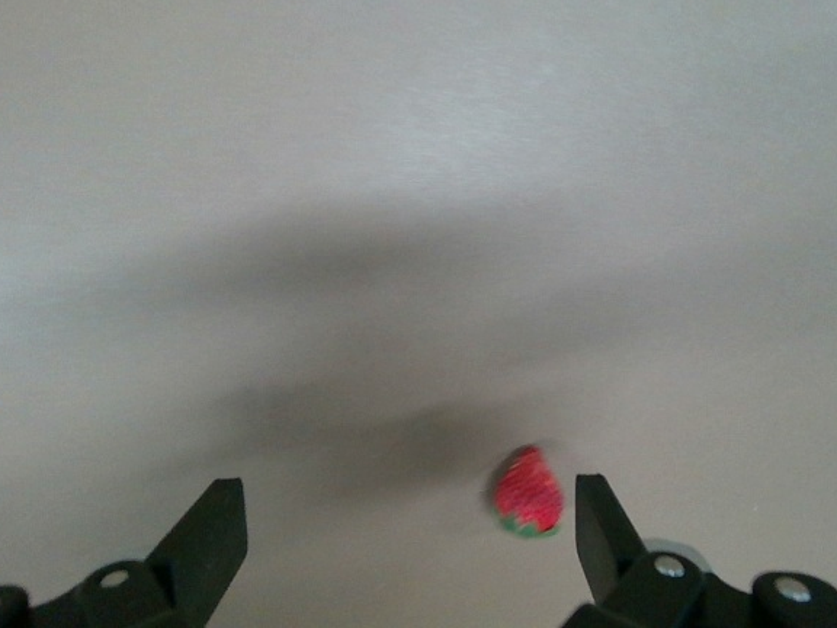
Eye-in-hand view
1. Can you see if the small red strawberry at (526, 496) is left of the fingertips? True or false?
false
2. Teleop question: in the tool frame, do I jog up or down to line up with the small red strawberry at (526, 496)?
down
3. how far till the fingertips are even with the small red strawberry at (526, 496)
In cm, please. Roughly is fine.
7
